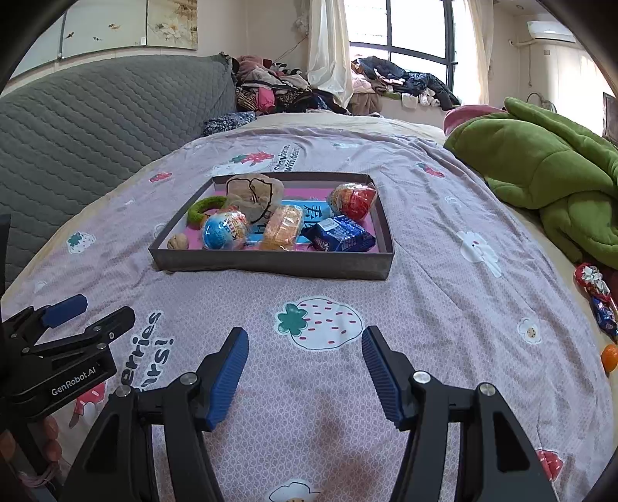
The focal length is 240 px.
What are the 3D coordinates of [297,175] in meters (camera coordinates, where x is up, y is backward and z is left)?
(0.171, -0.406, 0.017)

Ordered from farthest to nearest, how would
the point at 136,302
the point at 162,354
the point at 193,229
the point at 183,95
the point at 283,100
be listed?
1. the point at 283,100
2. the point at 183,95
3. the point at 193,229
4. the point at 136,302
5. the point at 162,354

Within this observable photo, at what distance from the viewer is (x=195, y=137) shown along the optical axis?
3.354 feet

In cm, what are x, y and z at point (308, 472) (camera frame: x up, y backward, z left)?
(-12.4, -10.7, -0.1)

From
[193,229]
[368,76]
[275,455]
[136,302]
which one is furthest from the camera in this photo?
[368,76]

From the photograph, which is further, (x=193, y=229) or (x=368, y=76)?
(x=368, y=76)

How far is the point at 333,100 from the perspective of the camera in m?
1.799

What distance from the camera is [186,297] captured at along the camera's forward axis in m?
0.233

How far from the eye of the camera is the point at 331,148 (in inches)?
23.43

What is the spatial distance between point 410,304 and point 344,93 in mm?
2407

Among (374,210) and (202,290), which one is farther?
(374,210)

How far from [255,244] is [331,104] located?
84.64 inches

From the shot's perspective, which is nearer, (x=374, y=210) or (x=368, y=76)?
(x=374, y=210)

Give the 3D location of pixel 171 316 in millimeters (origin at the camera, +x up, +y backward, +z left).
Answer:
(-48, -215, 140)

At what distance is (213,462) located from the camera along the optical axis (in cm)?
10.9

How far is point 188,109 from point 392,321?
52.84 inches

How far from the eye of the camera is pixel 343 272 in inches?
9.83

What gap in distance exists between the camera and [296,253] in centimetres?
24.0

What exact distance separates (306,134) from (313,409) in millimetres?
828

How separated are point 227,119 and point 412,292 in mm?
1347

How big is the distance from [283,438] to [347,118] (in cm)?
150.8

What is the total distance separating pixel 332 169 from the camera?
485mm

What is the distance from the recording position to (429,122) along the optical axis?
6.865 ft
